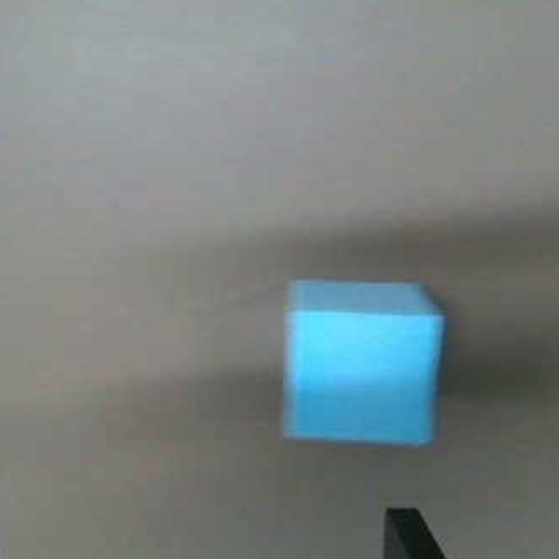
Query: what depth is the blue block at
(A) 6.4 centimeters
(B) 26.6 centimeters
(C) 13.0 centimeters
Result: B
Query: what in-plane offset gets the end effector aligned with the blue block in the wrist cam view
(A) right by 6.2 centimeters, up by 2.5 centimeters
(B) right by 6.2 centimeters, down by 2.5 centimeters
(C) left by 6.2 centimeters, down by 2.5 centimeters
(D) left by 6.2 centimeters, up by 2.5 centimeters
Result: A
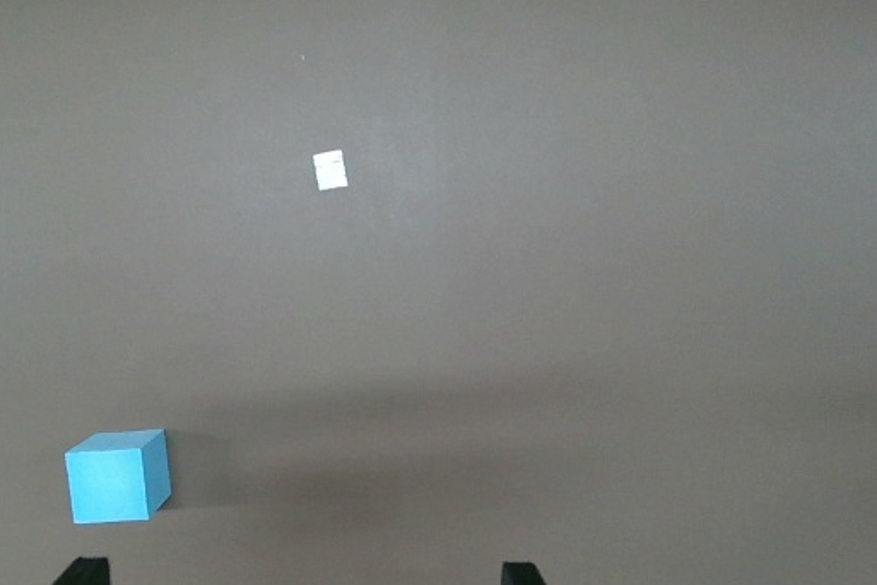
Query: what depth is the blue block at
(A) 15.5 centimeters
(B) 28.3 centimeters
(C) 52.0 centimeters
(D) 8.4 centimeters
Result: C
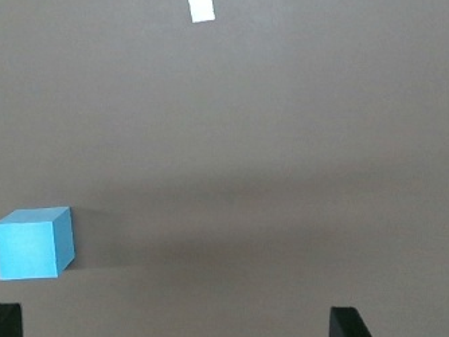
Query: what depth is the blue block at
(A) 99.7 centimeters
(B) 52.3 centimeters
Result: B
